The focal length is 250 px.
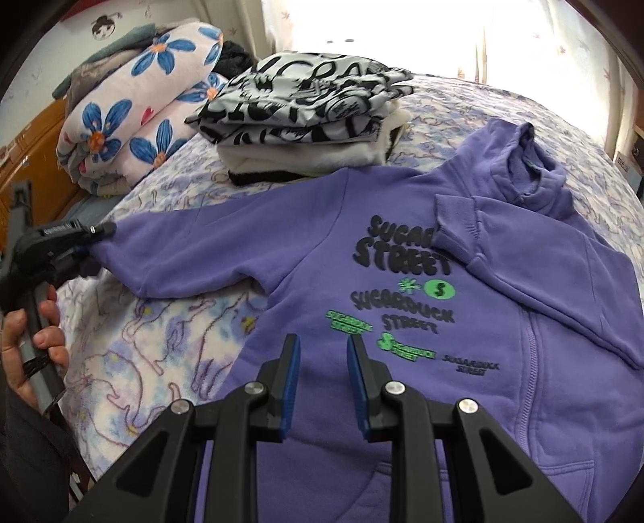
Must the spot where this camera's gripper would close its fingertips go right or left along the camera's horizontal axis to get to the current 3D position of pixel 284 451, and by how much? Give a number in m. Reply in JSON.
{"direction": "left", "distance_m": 0.027}

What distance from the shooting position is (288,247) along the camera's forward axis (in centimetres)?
24.2

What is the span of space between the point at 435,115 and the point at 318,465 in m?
0.64

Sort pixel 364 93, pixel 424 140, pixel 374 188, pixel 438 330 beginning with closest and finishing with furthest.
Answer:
pixel 438 330 < pixel 364 93 < pixel 374 188 < pixel 424 140

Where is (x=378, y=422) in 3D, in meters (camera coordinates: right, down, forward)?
(0.017, 0.045, 0.066)

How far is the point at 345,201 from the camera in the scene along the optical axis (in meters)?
0.28

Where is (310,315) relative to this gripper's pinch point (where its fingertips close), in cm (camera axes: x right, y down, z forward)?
(-1.1, -0.7, 5.6)

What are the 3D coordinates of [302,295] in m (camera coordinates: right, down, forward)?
(-0.016, 0.015, 0.194)

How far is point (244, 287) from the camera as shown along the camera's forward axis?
0.24 metres

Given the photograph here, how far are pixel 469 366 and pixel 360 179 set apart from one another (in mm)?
242

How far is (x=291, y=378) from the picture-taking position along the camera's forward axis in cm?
8.6

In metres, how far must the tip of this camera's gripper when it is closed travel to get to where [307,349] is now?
0.05

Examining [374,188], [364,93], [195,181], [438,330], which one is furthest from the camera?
[195,181]

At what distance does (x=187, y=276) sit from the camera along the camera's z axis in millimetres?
242

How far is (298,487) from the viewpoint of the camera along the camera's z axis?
11.5cm

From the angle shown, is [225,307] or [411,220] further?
[411,220]

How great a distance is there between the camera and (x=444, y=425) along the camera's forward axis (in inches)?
2.42

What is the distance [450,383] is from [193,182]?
0.51 m

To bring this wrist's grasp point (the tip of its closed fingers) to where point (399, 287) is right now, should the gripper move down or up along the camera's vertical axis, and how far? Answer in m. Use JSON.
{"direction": "up", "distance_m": 0.028}

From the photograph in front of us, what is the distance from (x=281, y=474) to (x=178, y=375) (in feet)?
0.44

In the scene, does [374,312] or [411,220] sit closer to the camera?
[374,312]

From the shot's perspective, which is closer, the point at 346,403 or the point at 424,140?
the point at 346,403

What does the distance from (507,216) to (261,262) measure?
0.28 m

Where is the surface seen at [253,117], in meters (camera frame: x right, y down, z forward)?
(-0.090, -0.208, 0.263)

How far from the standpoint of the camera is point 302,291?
0.643 feet

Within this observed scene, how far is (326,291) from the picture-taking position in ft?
0.65

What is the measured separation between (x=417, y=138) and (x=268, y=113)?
280mm
